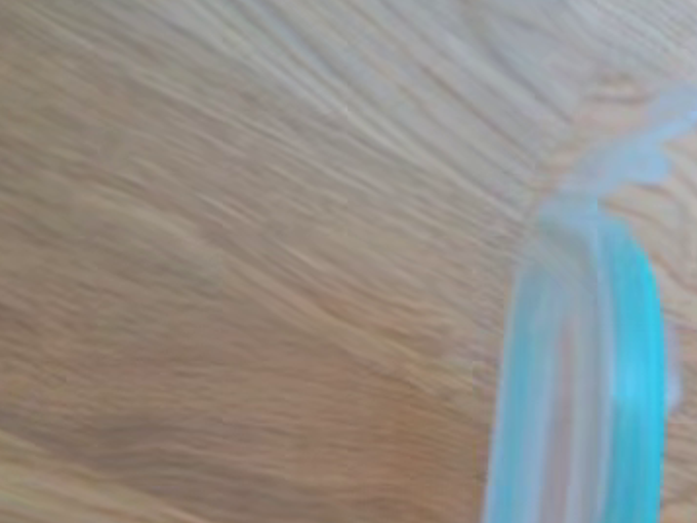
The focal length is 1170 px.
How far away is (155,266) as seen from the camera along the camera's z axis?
27.6cm

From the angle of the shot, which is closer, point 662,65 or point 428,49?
point 428,49

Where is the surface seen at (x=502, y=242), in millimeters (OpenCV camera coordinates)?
(40, -5, 304)

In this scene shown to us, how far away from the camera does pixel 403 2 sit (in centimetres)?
29.5

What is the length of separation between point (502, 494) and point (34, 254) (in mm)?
129

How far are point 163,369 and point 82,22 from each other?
0.08 meters

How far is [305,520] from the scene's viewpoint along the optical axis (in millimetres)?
288

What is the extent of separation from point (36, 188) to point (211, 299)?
0.05m

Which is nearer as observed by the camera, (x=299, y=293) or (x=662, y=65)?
(x=299, y=293)

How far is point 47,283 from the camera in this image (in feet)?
0.88

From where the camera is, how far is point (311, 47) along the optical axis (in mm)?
287

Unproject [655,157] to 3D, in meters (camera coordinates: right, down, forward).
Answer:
(0.084, -0.028, 0.317)

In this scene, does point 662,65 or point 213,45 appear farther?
point 662,65

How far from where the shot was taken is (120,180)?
27.4 cm

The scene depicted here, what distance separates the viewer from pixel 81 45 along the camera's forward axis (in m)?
0.27

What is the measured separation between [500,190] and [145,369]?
0.10m

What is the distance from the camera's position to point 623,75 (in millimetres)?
314
